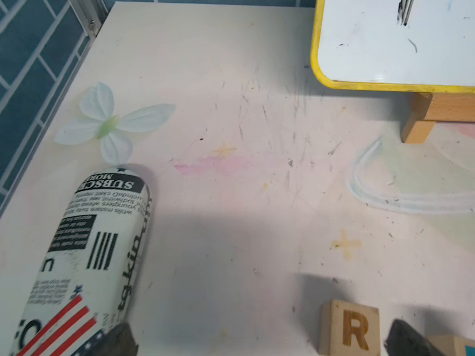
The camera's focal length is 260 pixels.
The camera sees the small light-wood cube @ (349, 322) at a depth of 15.5cm.
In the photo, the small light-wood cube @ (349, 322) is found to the right of the gripper.
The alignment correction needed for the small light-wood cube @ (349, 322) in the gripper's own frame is 5.3cm right and 5.4cm down.
